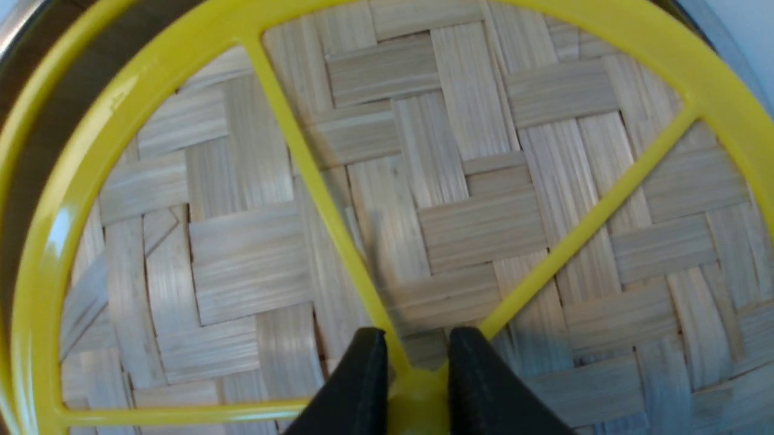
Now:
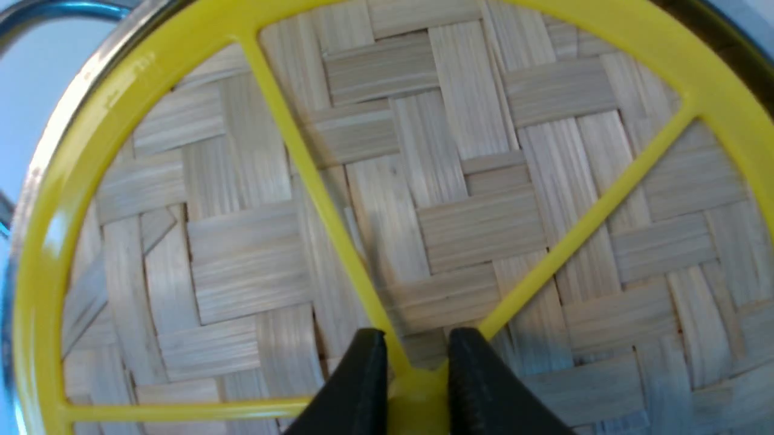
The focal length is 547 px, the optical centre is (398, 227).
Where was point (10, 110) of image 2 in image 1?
out of view
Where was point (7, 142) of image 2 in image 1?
out of view
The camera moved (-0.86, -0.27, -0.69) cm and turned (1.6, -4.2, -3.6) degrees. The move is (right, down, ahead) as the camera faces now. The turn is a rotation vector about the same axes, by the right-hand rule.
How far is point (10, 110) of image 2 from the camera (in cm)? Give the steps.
Match in image 1: out of view, so can't triangulate
Estimated depth: about 19.0 cm
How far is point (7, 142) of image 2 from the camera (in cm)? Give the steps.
Match in image 1: out of view, so can't triangulate
Estimated depth: about 19.0 cm
